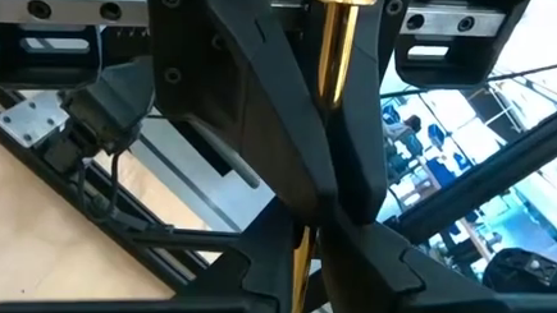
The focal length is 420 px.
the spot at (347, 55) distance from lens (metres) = 0.093
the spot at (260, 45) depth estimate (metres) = 0.098
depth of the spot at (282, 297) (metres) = 0.064
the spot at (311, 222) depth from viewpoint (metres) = 0.089
